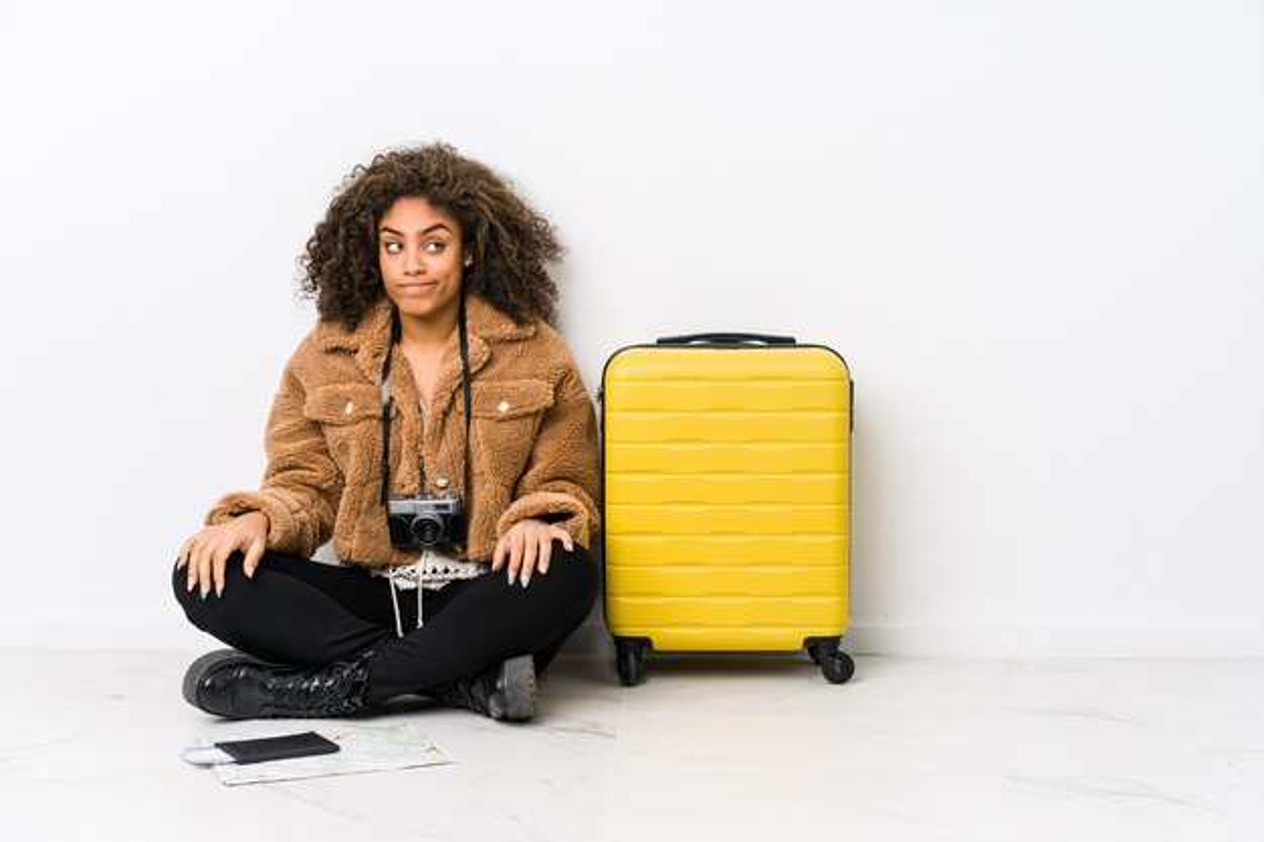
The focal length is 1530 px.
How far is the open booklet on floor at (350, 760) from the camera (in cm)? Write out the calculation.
Edges: (205, 768), (435, 743)
Real size ≈ 30.1 cm
Size in pixels = sqrt((435 - 205)^2 + (768 - 743)^2) = 231 px
Depth = focal length * real size / size in pixels = 1530 * 30.1 / 231 = 199.4 cm
